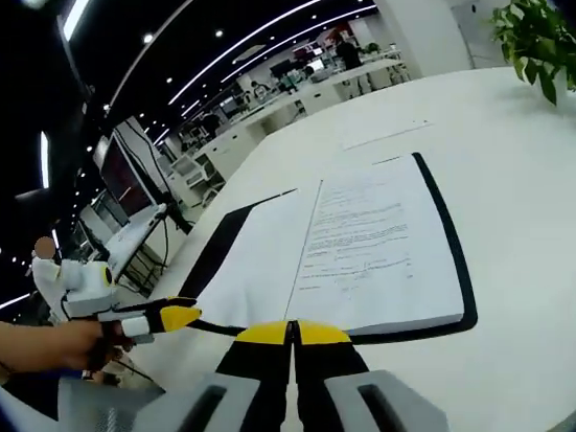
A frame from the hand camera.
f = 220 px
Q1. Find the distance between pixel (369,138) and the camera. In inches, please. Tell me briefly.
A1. Around 19.2in.

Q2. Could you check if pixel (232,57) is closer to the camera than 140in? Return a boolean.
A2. False

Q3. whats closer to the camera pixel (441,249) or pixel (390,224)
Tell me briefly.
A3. pixel (441,249)

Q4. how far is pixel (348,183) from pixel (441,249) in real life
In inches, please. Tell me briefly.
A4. Somewhere around 8.2in.

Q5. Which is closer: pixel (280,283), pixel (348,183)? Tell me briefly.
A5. Pixel (280,283), it seems.

